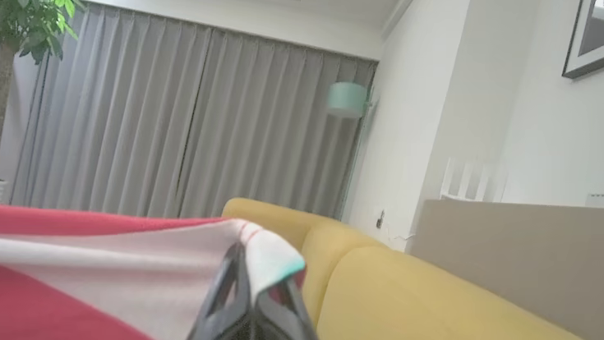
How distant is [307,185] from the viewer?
12.061 feet

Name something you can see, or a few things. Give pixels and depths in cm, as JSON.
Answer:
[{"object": "teal-shaded lamp", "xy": [347, 98], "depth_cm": 314.0}, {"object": "tall potted plant", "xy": [16, 16], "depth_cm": 275.0}]

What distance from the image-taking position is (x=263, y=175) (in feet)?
12.002

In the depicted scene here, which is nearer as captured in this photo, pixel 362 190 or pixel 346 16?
pixel 362 190

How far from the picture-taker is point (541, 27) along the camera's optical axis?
1744 millimetres

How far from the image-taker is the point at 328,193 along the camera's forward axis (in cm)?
368.1

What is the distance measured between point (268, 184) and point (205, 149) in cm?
64.8

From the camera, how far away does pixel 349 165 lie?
3.713m

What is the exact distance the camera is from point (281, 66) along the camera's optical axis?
3.744m

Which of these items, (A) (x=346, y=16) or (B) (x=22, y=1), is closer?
(B) (x=22, y=1)

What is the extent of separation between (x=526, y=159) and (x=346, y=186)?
218.0 cm

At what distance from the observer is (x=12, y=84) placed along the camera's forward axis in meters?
3.171

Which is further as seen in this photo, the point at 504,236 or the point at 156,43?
the point at 156,43

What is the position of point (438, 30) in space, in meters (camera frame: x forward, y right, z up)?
(2.144, 0.648, 0.663)

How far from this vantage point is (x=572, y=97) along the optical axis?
1.415 m

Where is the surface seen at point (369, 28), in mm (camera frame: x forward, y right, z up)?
(3743, 560, 1200)

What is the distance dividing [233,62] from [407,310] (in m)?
3.307

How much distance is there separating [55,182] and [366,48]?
3.045m
